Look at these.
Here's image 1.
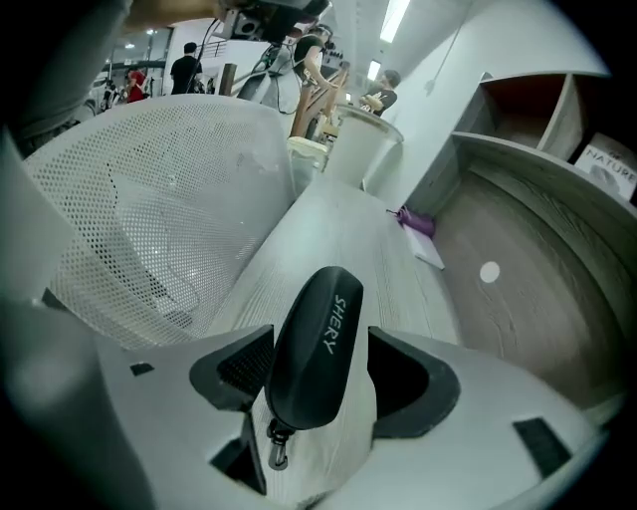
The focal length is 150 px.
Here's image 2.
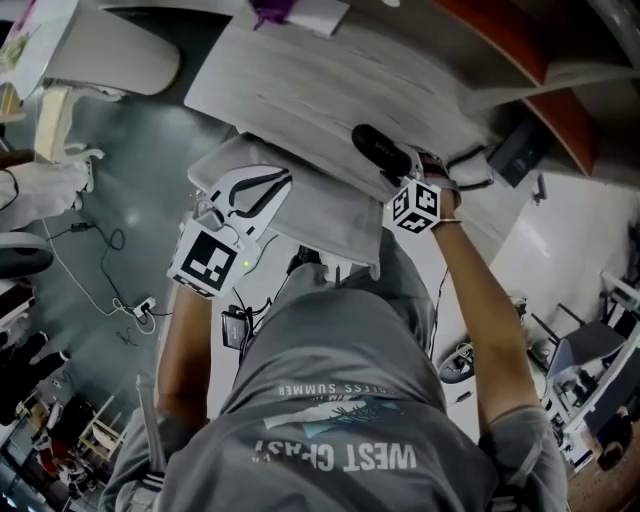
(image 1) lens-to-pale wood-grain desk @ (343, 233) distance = 12.7 inches.
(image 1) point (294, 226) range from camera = 11.3 inches.
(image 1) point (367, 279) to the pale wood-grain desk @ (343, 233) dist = 4.6 inches.
